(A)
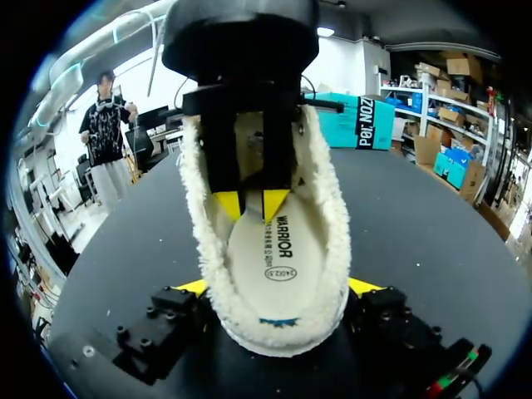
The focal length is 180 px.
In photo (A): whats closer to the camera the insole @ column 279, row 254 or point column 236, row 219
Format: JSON {"estimate": "insole @ column 279, row 254"}
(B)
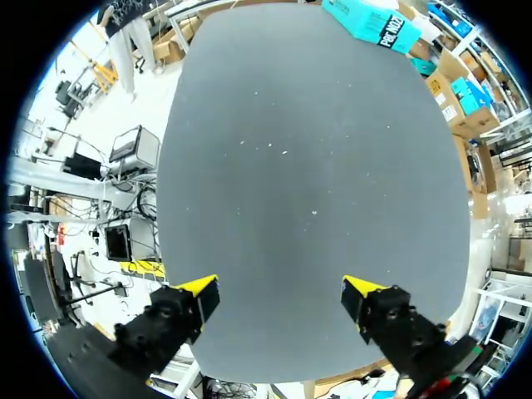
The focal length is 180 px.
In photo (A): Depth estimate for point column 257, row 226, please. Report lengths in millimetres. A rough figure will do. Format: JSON {"estimate_mm": 128}
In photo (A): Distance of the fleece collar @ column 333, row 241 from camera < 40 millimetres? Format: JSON {"estimate": false}
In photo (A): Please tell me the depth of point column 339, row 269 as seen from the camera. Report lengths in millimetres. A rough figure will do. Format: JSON {"estimate_mm": 72}
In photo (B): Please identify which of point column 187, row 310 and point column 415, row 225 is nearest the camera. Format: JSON {"estimate": "point column 187, row 310"}
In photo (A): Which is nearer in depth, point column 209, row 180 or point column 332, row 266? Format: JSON {"estimate": "point column 332, row 266"}
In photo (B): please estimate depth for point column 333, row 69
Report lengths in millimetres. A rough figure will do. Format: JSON {"estimate_mm": 260}
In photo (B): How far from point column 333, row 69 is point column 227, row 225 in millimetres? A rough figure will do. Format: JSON {"estimate_mm": 367}
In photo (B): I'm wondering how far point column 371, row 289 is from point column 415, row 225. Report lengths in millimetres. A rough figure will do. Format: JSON {"estimate_mm": 258}
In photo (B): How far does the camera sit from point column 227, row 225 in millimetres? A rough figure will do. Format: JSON {"estimate_mm": 237}
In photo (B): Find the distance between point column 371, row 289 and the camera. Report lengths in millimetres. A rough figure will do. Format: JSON {"estimate_mm": 73}
